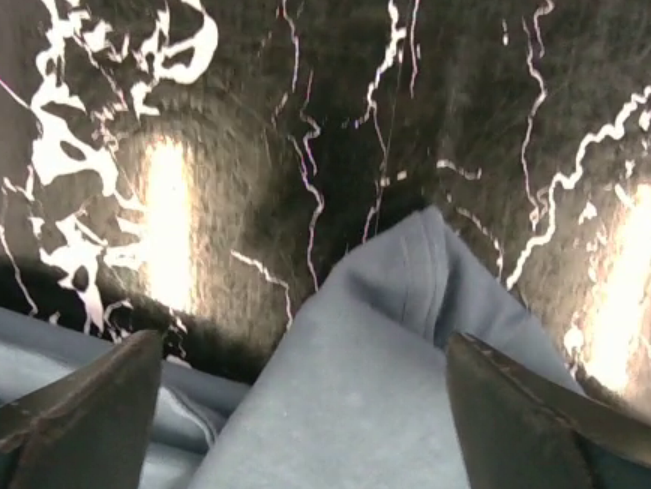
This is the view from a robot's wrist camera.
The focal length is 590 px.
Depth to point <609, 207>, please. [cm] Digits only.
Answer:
17.6
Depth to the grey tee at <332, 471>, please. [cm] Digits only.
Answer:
17.3
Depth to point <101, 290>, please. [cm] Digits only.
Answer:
19.6
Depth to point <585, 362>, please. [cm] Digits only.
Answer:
19.2
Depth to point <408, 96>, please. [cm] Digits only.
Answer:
17.0
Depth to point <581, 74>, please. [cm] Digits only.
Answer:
16.5
